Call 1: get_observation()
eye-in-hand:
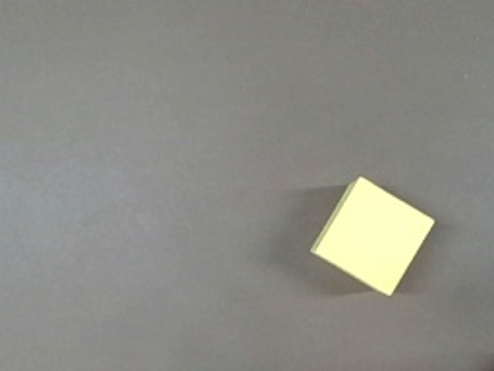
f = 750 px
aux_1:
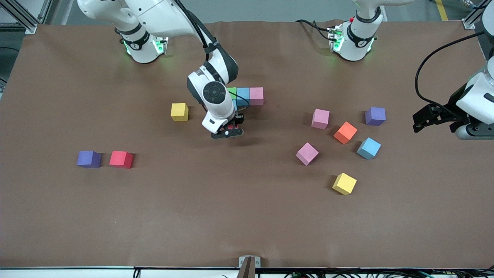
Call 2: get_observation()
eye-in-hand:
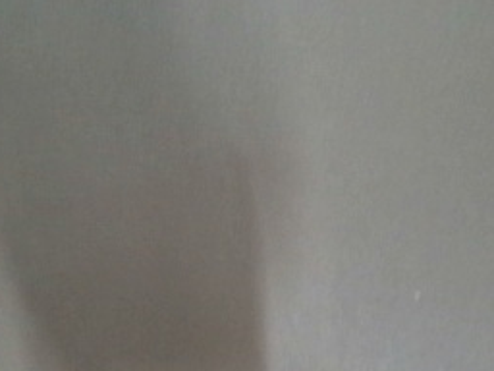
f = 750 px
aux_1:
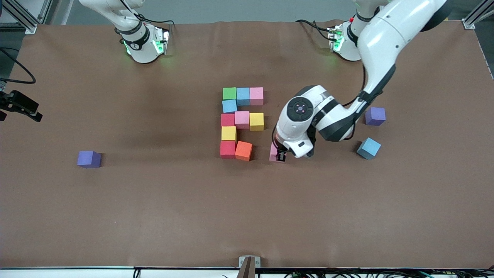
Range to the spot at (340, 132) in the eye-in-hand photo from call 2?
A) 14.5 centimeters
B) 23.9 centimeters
B
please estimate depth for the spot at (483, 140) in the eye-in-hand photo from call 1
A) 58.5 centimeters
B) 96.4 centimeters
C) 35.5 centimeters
A
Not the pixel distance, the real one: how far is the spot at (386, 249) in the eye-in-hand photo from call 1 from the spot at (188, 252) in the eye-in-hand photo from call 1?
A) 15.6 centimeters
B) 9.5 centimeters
A
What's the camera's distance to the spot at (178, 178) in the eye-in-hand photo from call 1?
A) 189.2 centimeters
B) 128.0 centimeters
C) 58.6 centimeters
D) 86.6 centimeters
C
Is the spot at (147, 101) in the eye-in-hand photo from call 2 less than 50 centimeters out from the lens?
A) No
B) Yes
B
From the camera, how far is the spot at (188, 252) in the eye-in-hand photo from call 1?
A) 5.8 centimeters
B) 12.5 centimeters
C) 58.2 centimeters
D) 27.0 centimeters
C
